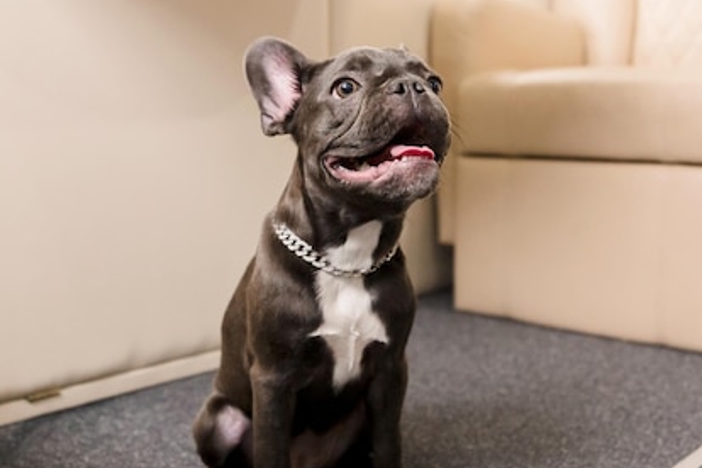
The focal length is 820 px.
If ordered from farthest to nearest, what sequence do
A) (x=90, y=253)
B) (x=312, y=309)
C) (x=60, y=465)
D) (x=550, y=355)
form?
(x=550, y=355) → (x=90, y=253) → (x=60, y=465) → (x=312, y=309)

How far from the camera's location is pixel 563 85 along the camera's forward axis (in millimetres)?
1708

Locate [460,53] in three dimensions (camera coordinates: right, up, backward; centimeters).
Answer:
(25, 42, -194)

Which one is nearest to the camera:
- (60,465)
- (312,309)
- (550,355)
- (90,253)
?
(312,309)

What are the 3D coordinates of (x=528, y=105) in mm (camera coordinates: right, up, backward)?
(373, 270, -1766)

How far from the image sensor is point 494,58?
6.35 ft

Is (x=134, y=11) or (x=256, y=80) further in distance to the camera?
(x=134, y=11)

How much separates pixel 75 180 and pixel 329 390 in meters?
0.64

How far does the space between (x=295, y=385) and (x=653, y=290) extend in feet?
3.37

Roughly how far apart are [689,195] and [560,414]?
542mm

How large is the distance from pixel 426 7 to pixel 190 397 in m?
1.16

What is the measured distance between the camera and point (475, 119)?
1868 millimetres

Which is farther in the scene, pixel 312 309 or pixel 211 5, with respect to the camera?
pixel 211 5

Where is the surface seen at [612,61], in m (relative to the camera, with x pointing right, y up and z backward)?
(0.67, 0.44, -2.17)

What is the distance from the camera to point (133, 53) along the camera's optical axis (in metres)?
1.35

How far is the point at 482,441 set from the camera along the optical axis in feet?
4.00

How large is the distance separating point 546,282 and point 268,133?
1054 millimetres

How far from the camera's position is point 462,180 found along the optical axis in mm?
1936

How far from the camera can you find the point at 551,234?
1.79 meters

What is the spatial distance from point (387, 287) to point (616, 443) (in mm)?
544

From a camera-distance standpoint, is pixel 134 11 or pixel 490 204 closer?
pixel 134 11

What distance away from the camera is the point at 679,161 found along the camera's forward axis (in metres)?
1.62

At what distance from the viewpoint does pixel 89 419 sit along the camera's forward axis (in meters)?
1.28
